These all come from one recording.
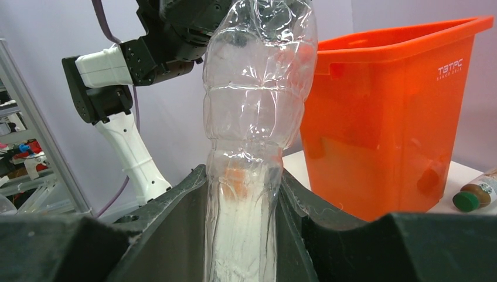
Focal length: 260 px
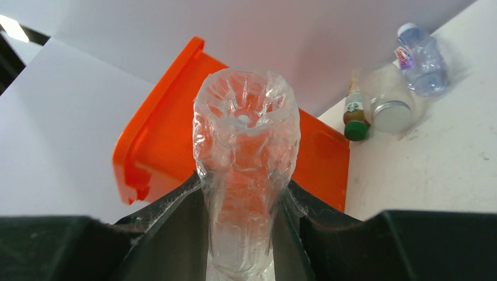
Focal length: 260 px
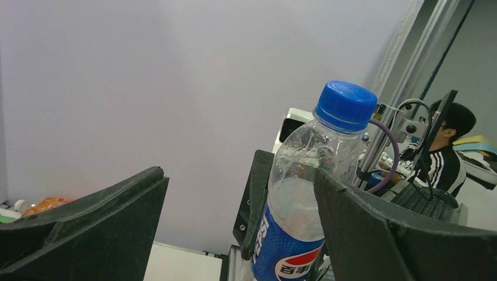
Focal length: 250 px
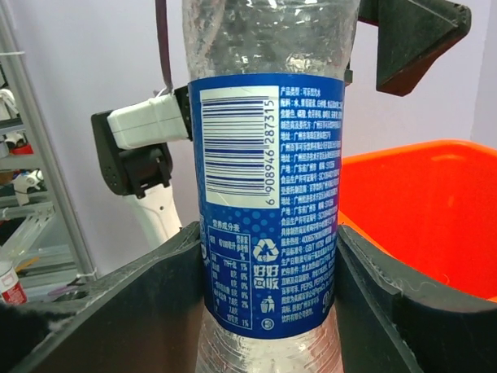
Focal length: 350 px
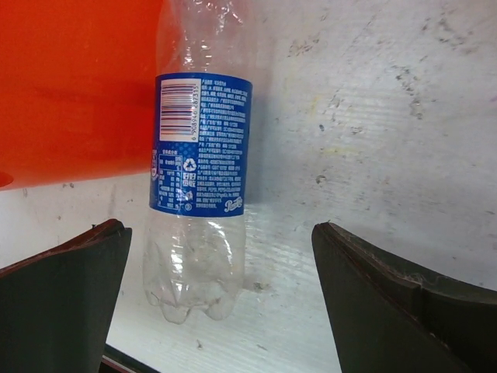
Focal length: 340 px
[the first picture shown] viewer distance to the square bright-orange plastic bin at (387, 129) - 0.41 metres.
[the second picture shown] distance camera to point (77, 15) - 0.77 metres.
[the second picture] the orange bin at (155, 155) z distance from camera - 0.37 metres.
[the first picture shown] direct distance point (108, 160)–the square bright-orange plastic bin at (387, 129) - 0.75 metres.
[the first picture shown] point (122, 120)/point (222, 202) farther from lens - Point (122, 120).
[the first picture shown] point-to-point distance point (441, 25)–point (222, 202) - 0.62 metres.
